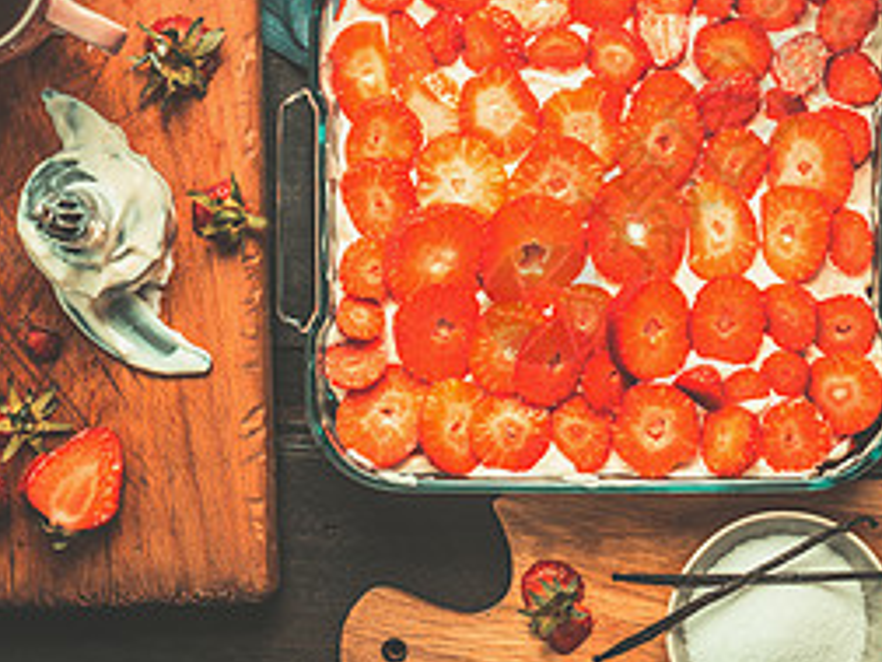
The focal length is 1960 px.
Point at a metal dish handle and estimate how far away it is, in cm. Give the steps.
Pixel: (285, 208)
Edge pixels: (299, 89), (299, 331)
Size in the image = 331 - 89 = 242 px
Physical size ≈ 10.1 cm
Distance = focal length · physical size / size in the image = 1960 · 10.1 / 242 = 81.8 cm
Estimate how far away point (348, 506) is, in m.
0.824
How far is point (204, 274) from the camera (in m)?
0.804
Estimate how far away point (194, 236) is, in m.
0.803
